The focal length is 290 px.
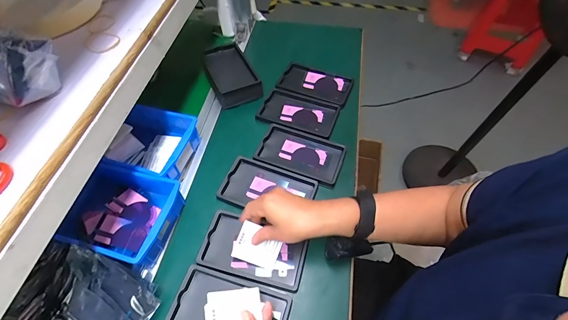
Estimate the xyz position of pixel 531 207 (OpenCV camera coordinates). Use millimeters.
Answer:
(202, 39, 239)

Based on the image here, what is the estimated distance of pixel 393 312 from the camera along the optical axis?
1.207 feet

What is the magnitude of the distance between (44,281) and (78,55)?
1.032ft

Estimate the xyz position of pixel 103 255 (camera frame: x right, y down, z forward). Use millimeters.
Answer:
(-248, 131, 402)

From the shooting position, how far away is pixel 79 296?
1.280ft

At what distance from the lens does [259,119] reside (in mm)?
607

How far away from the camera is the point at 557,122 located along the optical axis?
1.10 metres

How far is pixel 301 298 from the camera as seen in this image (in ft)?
1.40

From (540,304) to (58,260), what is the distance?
0.56m

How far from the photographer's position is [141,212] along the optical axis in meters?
0.48

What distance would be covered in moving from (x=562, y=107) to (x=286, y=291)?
1.16 metres

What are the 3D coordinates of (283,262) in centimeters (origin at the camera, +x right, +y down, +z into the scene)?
(0.0, 15.9, 45.6)

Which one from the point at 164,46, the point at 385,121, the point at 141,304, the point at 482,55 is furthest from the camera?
the point at 482,55

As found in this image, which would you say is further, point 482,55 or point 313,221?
point 482,55

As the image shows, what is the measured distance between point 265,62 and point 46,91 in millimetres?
668

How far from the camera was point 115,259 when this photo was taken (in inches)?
15.87

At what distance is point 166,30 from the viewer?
455 mm

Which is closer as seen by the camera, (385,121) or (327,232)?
(327,232)

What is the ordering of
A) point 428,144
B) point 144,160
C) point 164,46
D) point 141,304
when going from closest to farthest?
point 141,304
point 164,46
point 144,160
point 428,144

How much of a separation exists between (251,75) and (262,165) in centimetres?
21.5

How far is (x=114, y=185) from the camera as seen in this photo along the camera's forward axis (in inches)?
20.60

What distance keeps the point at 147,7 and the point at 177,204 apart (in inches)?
12.29

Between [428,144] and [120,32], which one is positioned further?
[428,144]
